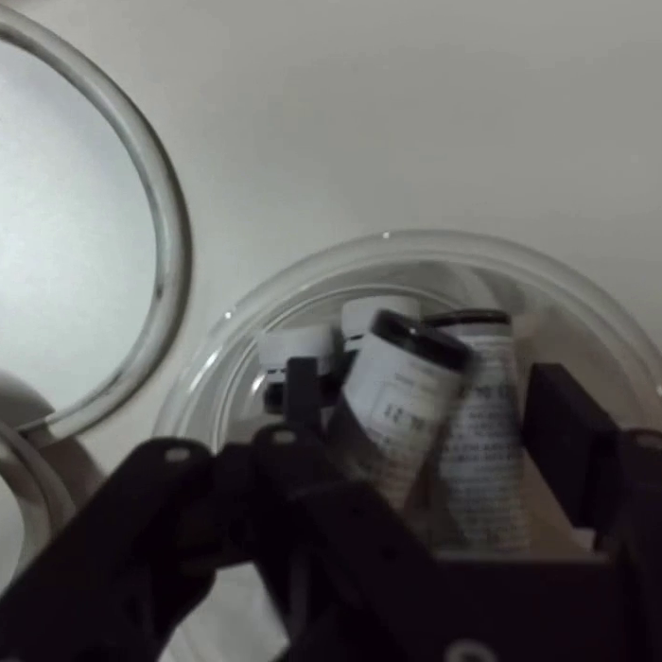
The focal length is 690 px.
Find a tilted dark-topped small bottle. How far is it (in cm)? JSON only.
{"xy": [397, 402], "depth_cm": 15.5}
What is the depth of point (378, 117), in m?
0.209
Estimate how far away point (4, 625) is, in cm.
8.1
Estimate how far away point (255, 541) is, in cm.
12.0
